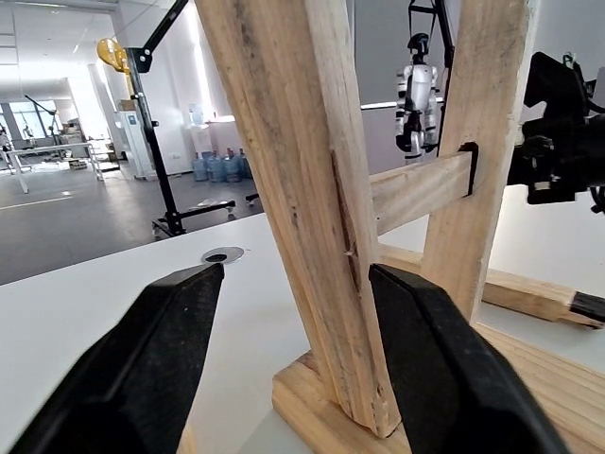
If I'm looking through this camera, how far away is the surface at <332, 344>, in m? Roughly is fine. Somewhere near 0.13 m.
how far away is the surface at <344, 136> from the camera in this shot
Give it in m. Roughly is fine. The depth is 0.09 m.
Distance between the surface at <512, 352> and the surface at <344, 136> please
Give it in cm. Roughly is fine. Just about 20 cm.
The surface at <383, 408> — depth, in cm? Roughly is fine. The camera is 14 cm from the surface at <383, 408>.
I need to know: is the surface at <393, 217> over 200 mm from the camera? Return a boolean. False
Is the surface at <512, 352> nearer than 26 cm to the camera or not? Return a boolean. True
